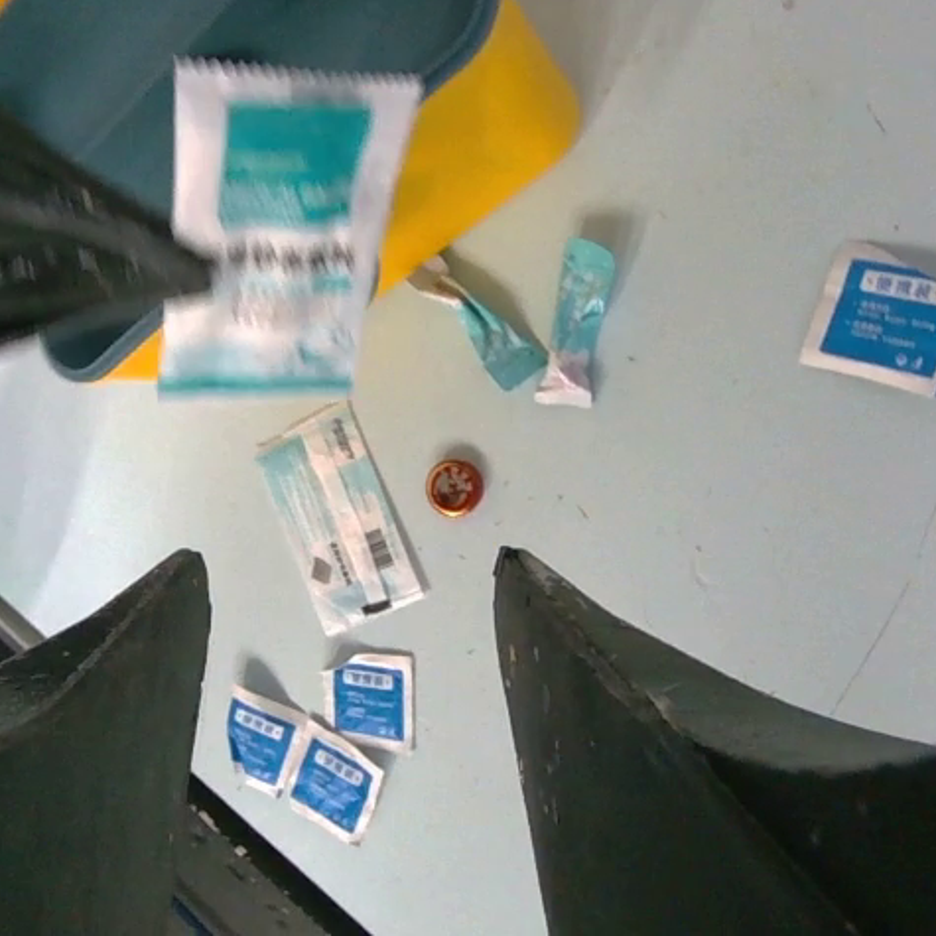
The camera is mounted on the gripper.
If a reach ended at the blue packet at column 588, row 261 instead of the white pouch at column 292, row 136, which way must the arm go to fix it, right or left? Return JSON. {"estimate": "left"}
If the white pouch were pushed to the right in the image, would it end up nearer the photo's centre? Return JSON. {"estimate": "yes"}
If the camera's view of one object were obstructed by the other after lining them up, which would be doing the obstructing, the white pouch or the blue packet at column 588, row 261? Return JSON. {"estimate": "the white pouch"}
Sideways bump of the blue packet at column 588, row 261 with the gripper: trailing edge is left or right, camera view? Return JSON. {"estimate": "left"}
